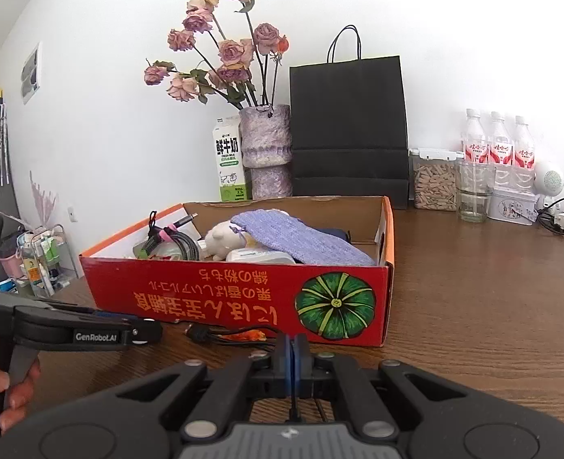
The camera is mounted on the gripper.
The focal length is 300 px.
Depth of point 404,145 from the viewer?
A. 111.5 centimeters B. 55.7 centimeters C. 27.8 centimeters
B
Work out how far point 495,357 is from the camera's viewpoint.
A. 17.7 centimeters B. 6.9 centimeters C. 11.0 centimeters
A
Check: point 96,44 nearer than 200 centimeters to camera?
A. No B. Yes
B
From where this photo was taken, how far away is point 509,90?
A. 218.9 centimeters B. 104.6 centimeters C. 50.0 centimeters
C
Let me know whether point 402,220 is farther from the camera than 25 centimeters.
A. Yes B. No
A
